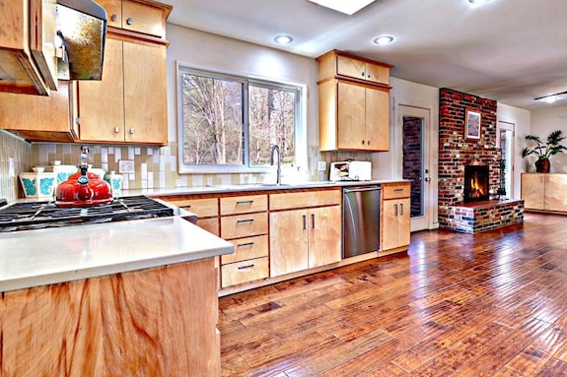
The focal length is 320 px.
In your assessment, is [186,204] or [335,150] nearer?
[186,204]

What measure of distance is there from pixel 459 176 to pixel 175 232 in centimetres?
558

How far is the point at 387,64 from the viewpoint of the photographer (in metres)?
3.94

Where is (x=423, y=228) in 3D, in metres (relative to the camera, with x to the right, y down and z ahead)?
(2.29, 0.66, 5.11)

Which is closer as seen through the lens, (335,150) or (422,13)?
(422,13)

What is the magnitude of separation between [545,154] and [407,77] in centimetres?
480

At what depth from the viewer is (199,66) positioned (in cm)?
305

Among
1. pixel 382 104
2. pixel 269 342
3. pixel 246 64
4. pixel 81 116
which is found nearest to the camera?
pixel 269 342

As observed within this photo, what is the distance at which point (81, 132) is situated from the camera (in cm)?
231

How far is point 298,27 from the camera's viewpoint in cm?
291

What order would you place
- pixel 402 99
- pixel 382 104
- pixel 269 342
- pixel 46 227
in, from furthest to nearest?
1. pixel 402 99
2. pixel 382 104
3. pixel 269 342
4. pixel 46 227

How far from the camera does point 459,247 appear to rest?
157 inches

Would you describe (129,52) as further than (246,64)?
No

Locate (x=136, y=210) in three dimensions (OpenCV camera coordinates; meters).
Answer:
(-0.68, 0.10, 1.49)

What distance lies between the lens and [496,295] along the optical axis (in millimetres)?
2486

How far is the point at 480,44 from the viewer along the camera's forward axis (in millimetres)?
3304

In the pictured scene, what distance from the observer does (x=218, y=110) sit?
3245mm

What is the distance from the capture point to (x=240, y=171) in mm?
3319

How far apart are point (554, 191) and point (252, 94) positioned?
6996mm

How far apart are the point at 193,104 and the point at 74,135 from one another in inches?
48.8

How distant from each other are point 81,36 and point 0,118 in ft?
2.33

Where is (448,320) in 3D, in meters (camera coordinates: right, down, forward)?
(1.11, 0.89, 2.11)

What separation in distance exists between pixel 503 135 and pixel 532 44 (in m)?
4.01
